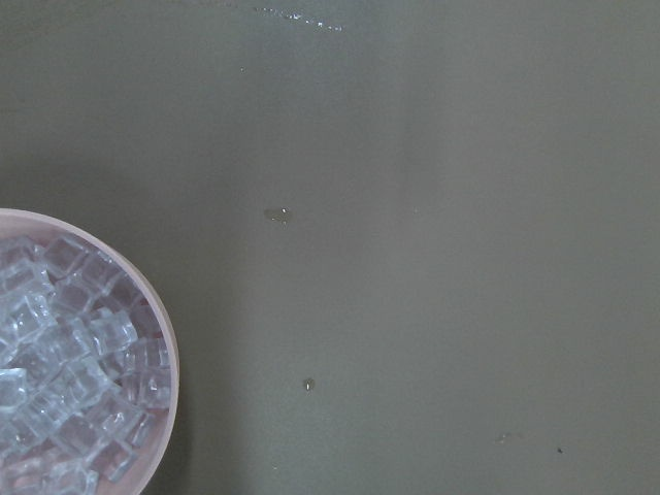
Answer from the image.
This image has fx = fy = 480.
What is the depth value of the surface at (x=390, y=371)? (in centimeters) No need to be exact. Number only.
38
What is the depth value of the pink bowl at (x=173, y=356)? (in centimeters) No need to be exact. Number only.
27
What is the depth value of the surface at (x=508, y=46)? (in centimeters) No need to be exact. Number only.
38
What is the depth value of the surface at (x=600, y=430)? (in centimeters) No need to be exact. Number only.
39
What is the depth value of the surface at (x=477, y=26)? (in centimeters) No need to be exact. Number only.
38
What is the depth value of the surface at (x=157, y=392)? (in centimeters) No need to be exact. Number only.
31
